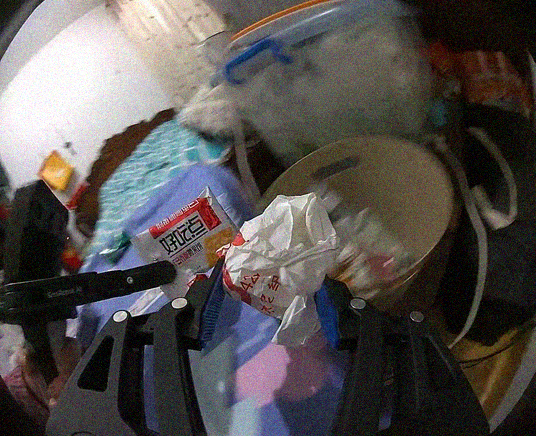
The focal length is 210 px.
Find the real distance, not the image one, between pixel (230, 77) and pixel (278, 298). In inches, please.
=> They're about 15.2 inches apart.
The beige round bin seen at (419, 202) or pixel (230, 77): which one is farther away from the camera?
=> The farther one is pixel (230, 77).
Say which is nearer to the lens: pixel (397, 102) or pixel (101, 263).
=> I'd say pixel (397, 102).
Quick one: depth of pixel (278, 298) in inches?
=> About 3.6 inches.
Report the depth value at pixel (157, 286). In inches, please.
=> Approximately 5.5 inches.
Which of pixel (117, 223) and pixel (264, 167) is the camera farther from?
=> Pixel (117, 223) is further away.
